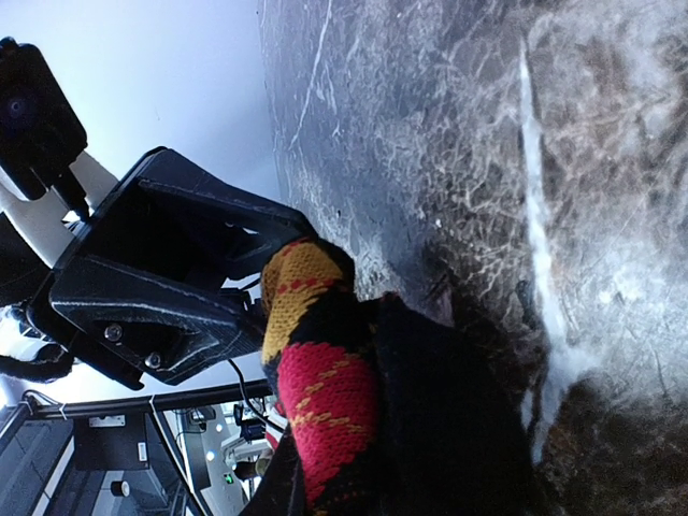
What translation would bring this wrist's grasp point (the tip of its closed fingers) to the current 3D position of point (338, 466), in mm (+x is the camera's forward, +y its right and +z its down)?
(-34, 0, -14)

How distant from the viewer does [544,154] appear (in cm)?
4.5

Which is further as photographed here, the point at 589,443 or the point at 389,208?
the point at 389,208

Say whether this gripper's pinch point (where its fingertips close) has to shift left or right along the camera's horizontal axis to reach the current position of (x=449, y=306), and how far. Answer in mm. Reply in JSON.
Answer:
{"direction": "right", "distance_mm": 27}

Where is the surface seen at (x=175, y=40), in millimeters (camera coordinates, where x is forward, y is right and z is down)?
(580, -304, -418)

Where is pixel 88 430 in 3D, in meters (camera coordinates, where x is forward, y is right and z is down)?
(0.804, -0.693, 0.489)

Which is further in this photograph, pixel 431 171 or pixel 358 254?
pixel 358 254

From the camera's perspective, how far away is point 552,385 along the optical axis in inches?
1.97

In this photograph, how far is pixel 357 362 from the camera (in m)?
0.08

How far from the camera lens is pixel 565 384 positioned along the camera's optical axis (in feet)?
0.15

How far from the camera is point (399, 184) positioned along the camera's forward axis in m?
0.10

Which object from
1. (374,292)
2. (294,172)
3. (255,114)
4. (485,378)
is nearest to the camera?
(485,378)

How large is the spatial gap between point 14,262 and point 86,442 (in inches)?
39.05

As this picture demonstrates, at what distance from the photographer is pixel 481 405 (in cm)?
6.2

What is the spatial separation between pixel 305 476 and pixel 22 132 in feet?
0.43

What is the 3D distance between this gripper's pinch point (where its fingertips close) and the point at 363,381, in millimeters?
33

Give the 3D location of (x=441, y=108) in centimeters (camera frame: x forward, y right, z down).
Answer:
(7.1, 2.3, -3.1)

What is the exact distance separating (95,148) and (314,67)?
0.62m

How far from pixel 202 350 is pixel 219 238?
51mm

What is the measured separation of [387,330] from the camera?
0.260 feet

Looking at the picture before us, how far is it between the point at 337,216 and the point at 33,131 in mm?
147

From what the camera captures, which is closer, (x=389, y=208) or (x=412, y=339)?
(x=412, y=339)

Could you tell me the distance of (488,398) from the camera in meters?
0.06

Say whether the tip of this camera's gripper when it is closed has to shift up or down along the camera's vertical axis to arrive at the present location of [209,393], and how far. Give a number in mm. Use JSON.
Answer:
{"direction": "down", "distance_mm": 239}

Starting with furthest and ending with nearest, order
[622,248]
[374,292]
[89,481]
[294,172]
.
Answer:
1. [89,481]
2. [294,172]
3. [374,292]
4. [622,248]

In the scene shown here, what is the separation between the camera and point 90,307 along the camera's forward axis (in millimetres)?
99

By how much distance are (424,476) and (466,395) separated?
18 mm
